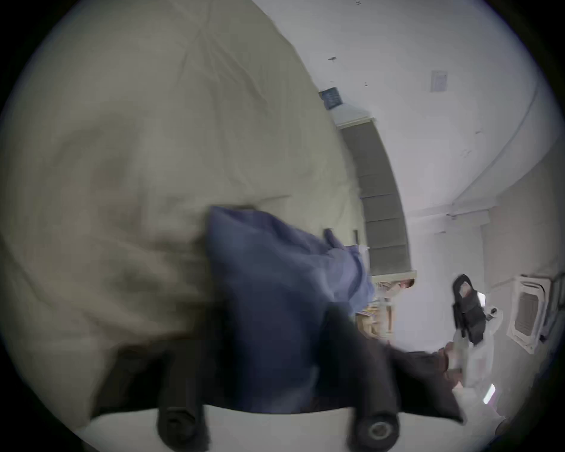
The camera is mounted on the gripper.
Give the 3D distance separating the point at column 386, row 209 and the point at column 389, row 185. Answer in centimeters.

16.8

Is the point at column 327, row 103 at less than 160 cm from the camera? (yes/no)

Yes

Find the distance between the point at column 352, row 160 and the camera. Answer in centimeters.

105.2

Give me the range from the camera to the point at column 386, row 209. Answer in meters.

0.915

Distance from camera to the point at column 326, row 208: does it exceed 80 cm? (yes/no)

No

